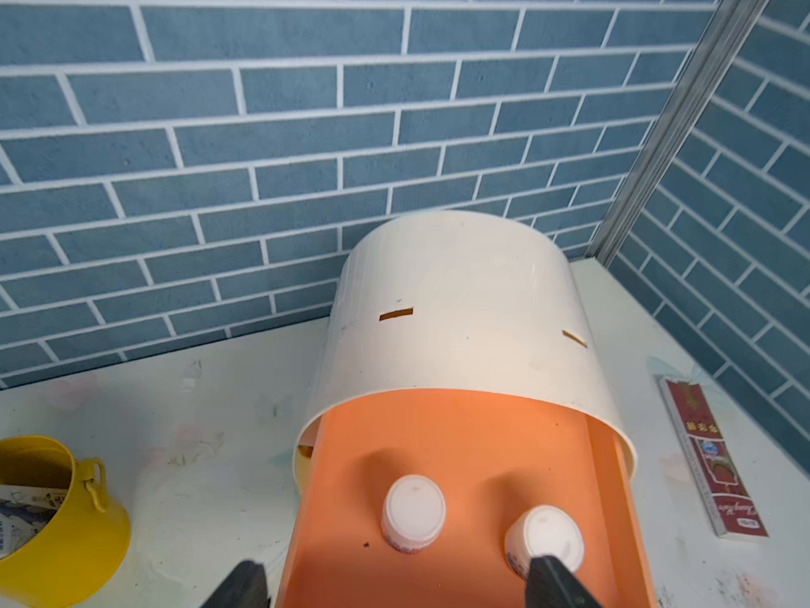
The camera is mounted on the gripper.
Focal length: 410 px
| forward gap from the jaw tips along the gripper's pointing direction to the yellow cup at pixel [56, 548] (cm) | 13.6 |
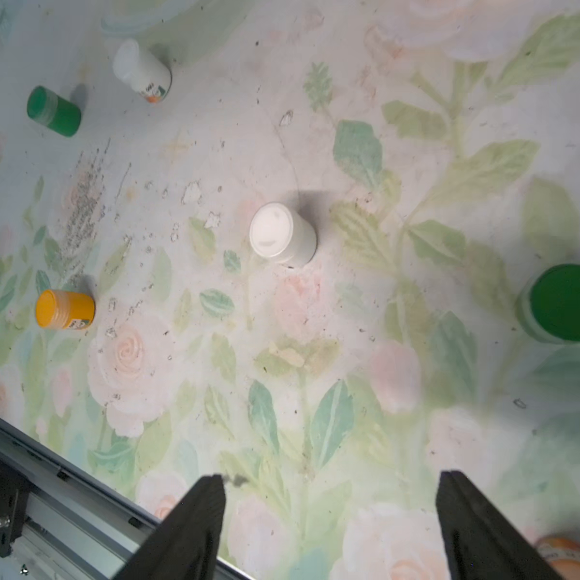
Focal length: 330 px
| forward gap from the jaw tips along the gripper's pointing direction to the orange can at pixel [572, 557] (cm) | 2.0 |
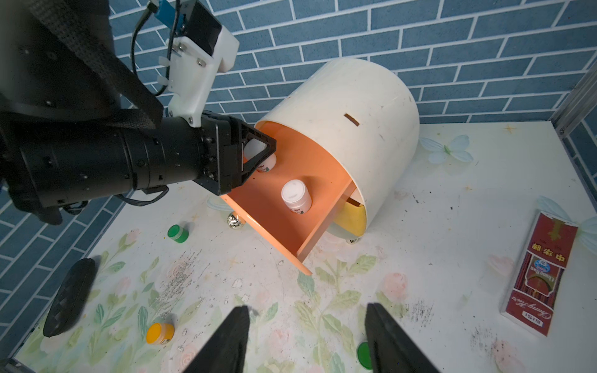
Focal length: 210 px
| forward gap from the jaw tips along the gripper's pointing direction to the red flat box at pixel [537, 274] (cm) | 18.4 |
